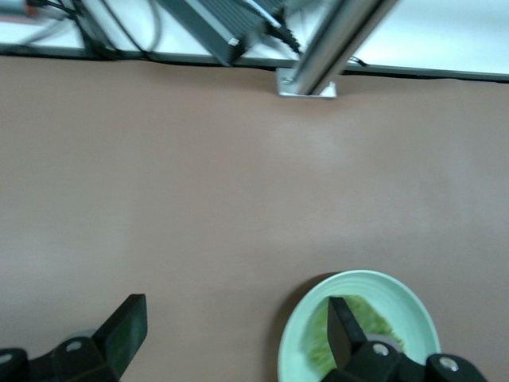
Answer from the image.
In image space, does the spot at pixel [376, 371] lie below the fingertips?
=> Yes.
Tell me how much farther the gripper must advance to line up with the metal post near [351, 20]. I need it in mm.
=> 152 millimeters.
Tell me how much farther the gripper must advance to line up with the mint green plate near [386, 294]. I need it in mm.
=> 199 millimeters.
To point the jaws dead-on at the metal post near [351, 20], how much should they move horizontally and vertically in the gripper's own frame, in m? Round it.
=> Right by 0.10 meters, up by 0.22 meters.
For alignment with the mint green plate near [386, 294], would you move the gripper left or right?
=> Right.
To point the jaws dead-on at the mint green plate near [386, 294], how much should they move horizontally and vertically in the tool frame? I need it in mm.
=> Right by 165 millimeters, down by 75 millimeters.
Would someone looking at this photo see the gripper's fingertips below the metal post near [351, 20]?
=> Yes.
